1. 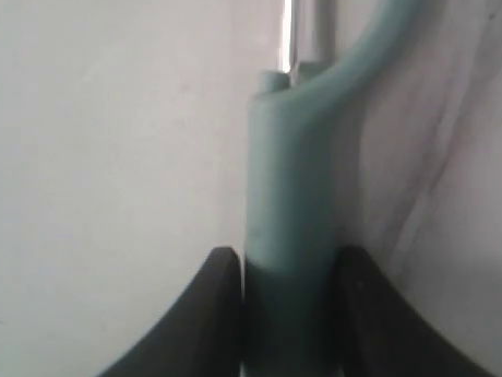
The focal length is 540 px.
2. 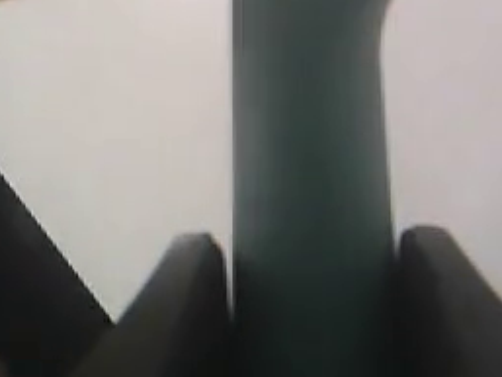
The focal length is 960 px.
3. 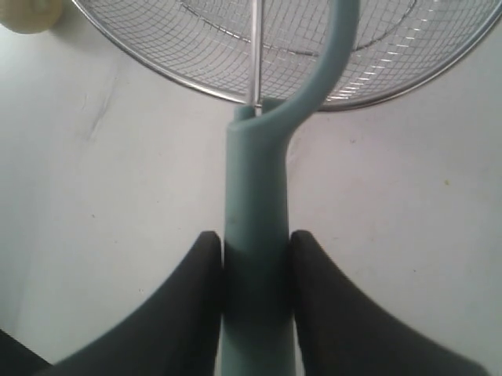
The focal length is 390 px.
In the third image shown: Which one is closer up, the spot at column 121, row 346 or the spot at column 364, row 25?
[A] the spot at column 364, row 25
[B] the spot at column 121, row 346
[B]
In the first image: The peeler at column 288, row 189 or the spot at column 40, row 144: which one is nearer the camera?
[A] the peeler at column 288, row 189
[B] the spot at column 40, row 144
[A]
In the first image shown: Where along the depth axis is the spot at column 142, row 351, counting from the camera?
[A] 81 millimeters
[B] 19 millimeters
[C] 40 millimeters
[A]
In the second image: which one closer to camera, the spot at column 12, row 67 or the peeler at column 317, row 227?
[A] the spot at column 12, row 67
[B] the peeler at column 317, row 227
[B]
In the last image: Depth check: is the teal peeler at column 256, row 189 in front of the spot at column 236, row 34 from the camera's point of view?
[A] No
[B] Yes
[B]
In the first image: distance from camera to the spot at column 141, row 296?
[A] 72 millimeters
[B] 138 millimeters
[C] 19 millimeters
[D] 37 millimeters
[B]
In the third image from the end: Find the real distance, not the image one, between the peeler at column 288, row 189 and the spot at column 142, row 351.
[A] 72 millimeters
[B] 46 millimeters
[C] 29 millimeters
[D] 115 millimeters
[B]
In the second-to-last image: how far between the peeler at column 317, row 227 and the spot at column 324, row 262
4 millimeters
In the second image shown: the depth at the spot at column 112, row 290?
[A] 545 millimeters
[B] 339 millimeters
[A]
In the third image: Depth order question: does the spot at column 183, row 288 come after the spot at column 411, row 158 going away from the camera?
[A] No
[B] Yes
[A]
